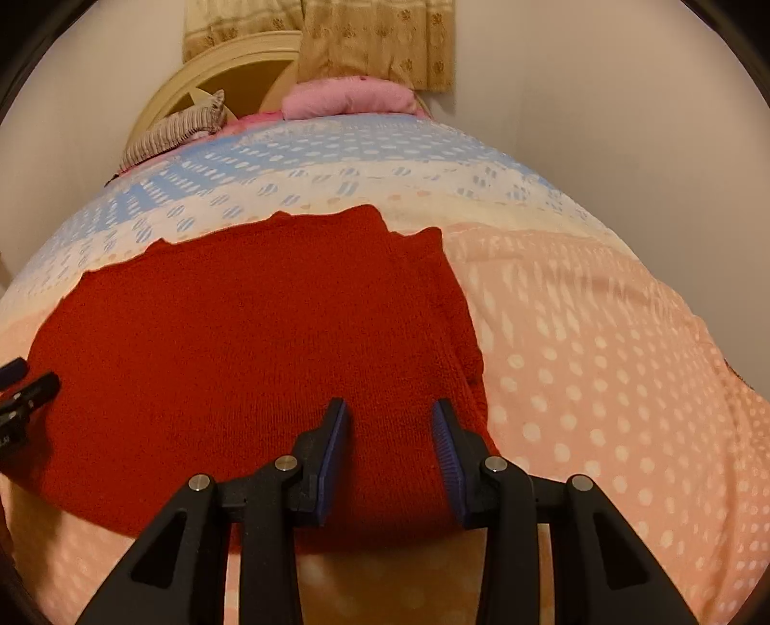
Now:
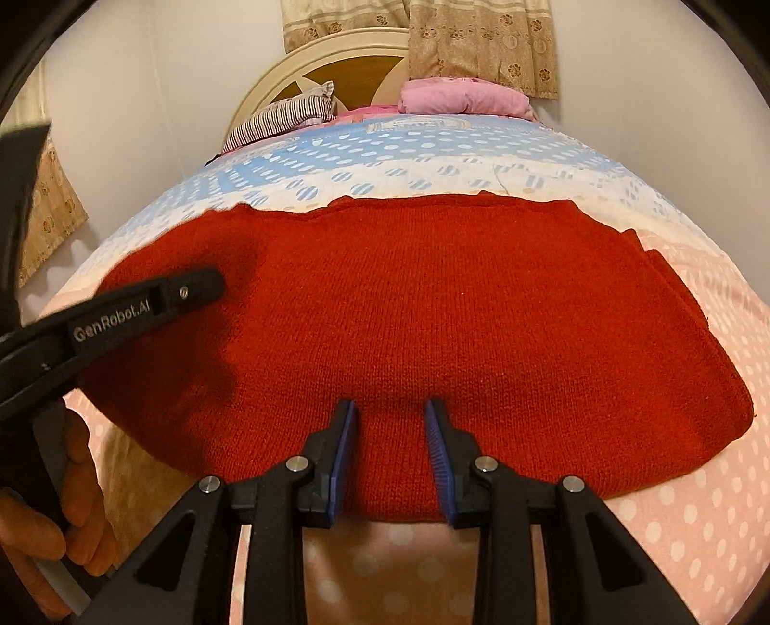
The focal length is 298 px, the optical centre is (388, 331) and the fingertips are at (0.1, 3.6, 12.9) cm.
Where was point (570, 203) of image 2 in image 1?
[365, 209]
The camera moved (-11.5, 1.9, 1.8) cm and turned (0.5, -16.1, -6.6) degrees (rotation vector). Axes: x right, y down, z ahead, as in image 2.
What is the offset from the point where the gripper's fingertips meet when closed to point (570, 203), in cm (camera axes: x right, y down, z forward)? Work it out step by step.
Same point in image 1: (365, 209)
Lens distortion: too large to triangulate
Depth by eye: about 22.5 cm
Right of the camera: about 17.3 cm
Down from the camera: about -12.2 cm
Offset = (right, down, depth) - fingertips = (17.3, -12.2, 22.5) - (0.1, 3.6, 12.9) = (17.2, -15.8, 9.6) cm
Between the fingers? no
